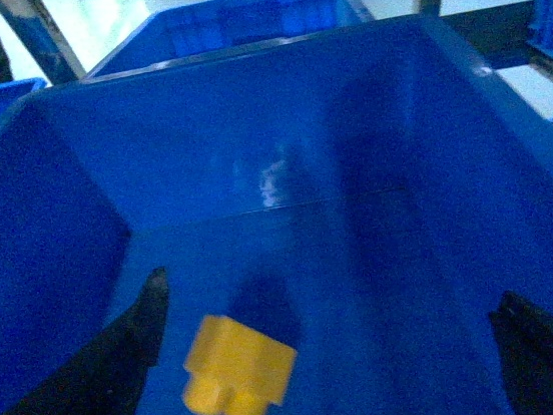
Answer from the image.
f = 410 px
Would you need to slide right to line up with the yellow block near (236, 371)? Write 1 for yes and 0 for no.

0

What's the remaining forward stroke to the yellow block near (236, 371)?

87 millimetres.

